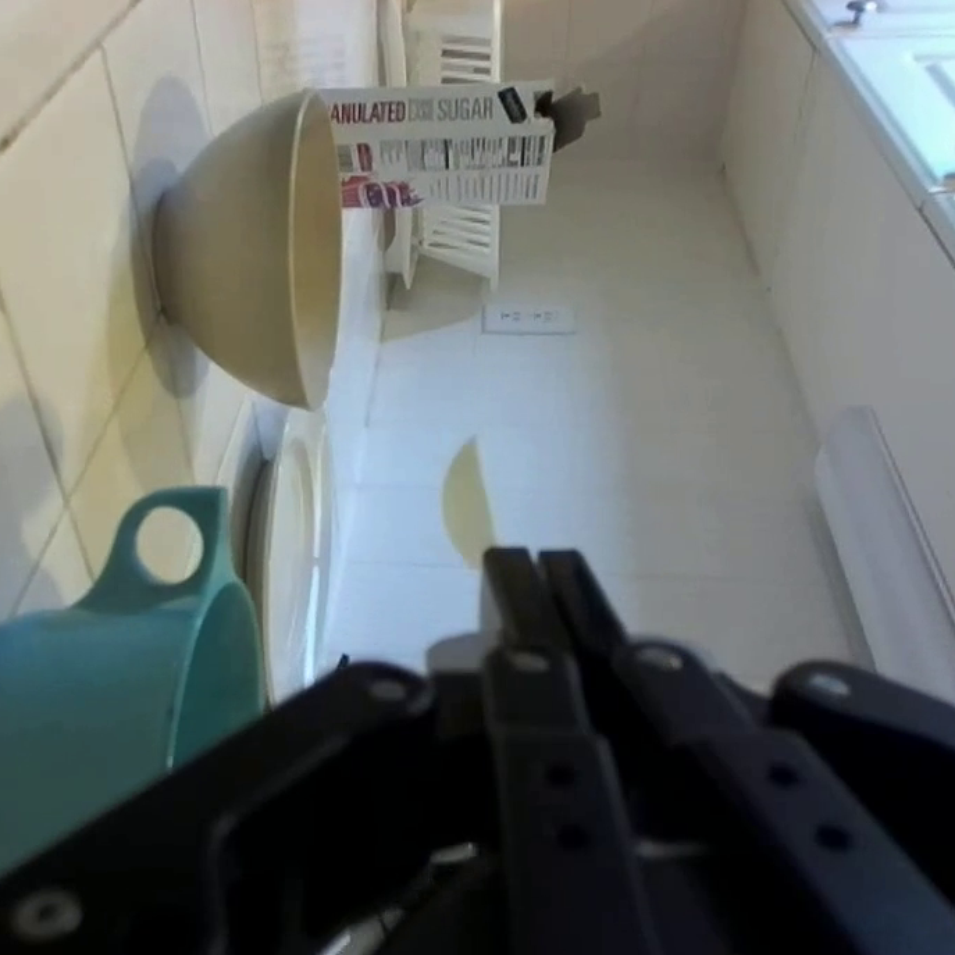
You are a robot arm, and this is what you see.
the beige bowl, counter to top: 5.8 cm
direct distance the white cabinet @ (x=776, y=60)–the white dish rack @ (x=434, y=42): 49.7 cm
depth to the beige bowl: 35.3 cm
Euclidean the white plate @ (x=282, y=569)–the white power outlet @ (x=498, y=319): 78.9 cm
